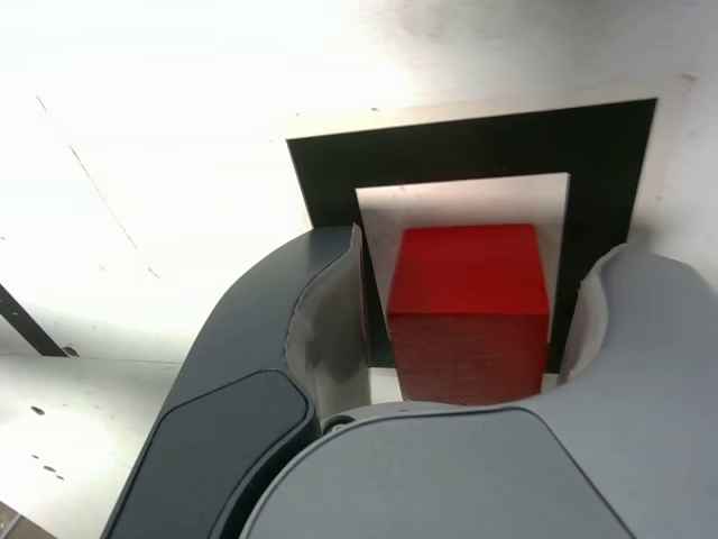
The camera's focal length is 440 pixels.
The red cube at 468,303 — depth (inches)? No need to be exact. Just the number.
4
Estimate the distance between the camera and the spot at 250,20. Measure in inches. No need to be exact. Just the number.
4
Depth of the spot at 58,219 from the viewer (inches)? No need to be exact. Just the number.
7
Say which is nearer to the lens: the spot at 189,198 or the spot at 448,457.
spot at 448,457
